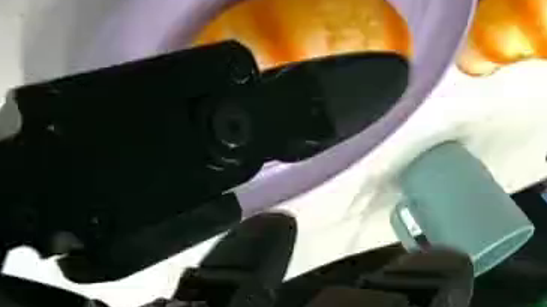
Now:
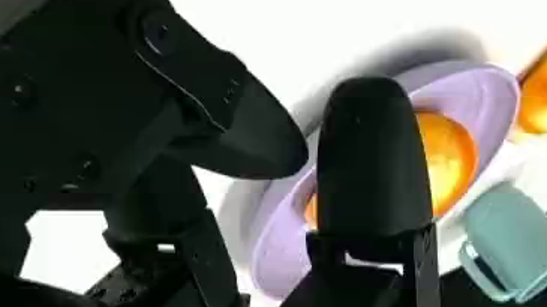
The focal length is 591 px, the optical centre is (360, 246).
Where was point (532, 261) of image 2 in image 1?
[475, 232]
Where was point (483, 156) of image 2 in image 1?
[426, 77]
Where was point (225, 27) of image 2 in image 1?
out of view
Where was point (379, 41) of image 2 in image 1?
out of view
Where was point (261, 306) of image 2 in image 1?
hidden
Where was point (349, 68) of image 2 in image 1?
out of view
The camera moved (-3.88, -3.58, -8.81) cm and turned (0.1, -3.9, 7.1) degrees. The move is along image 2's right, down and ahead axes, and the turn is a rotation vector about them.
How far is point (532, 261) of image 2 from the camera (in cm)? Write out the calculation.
Same point in image 1: (475, 232)
Lens distortion: small
Corrected for the turn = (475, 232) rotated by (-0.1, 3.9, -7.1) degrees = (515, 216)
Disparity in y = 216 - 261 = -45 px
Pixels from centre = 216 - 246 = -30 px
Depth = (focal length · move down - pixels from centre · move ahead) / disparity = (591 · (-3.58) - (-30) · (-8.81)) / (-45) = (-2115.78 - 264.3) / (-45) = -2380.08 / (-45) = 52.9 cm
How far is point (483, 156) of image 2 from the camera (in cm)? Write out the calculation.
Same point in image 1: (426, 77)
Lens distortion: small
Corrected for the turn = (426, 77) rotated by (-0.1, 3.9, -7.1) degrees = (445, 67)
Disparity in y = 67 - 156 = -89 px
Pixels from centre = 67 - 246 = -179 px
Depth = (focal length · move down - pixels from centre · move ahead) / disparity = (591 · (-3.58) - (-179) · (-8.81)) / (-89) = (-2115.78 - 1576.99) / (-89) = -3692.77 / (-89) = 41.5 cm
